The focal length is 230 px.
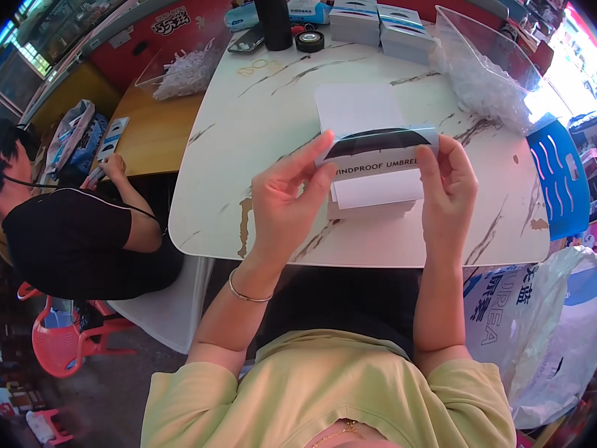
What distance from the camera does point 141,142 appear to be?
2.195 ft

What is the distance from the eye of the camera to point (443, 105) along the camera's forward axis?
1.196 feet

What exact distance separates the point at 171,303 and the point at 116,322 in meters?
0.555

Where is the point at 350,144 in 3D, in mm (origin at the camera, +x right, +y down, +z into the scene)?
(47, -71, 193)

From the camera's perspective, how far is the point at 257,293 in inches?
9.83

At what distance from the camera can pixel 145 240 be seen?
1.590ft

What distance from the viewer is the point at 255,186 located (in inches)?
7.84

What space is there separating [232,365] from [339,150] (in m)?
0.303

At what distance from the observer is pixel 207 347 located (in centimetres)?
25.9

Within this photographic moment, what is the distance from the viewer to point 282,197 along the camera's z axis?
200mm

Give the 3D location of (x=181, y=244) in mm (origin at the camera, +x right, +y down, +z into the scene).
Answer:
(-197, 34, 349)

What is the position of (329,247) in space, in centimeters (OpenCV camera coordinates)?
(4.4, 3.4, 32.5)

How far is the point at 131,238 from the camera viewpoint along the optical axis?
1.416ft

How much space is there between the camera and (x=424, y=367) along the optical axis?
239mm

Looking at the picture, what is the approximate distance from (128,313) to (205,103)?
81.3 centimetres
